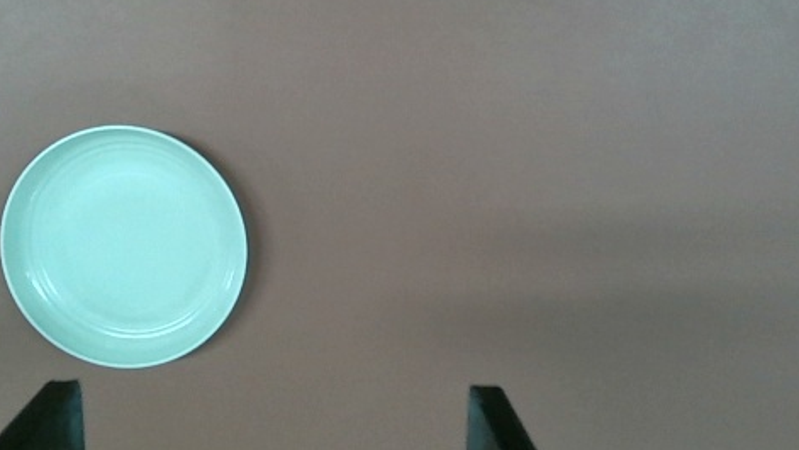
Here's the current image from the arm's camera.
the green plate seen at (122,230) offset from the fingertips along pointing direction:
38.0cm
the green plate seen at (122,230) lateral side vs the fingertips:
left
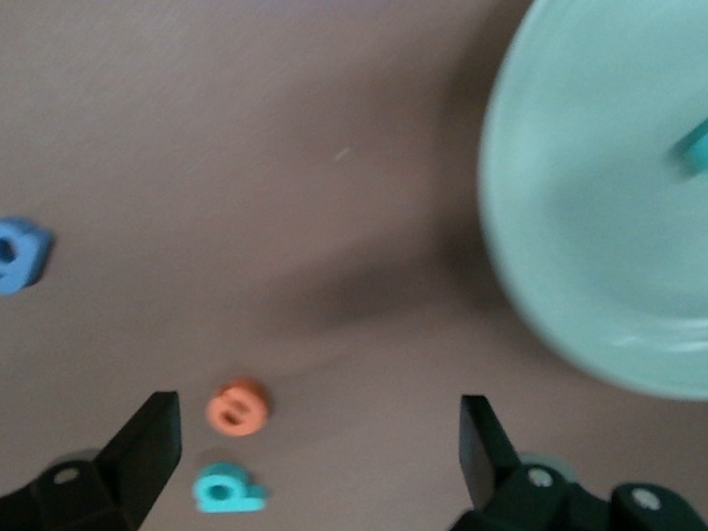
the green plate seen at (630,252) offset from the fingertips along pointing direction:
4.2cm
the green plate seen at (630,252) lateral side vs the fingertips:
right
